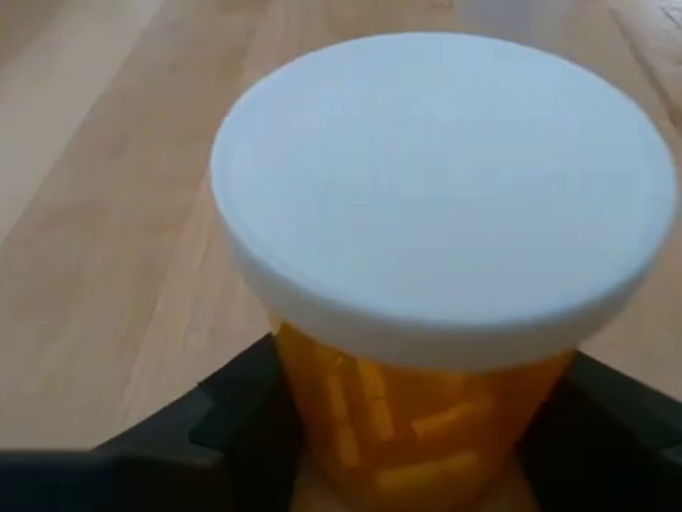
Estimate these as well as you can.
Is the point at x=331, y=392 further away from the camera than the point at x=389, y=311? (yes/no)
Yes.
Give me the depth of the point at x=456, y=486.
7.9cm.
Can you tell how far the point at x=187, y=177 is from the camera?
14.1cm.
Depth estimate for the point at x=418, y=446, please.
6.4cm.
From the camera's viewpoint, is the point at x=386, y=509 closer in than the point at x=444, y=243? (yes/no)
No.
The point at x=386, y=509 and the point at x=456, y=486: distance?
1.3cm.
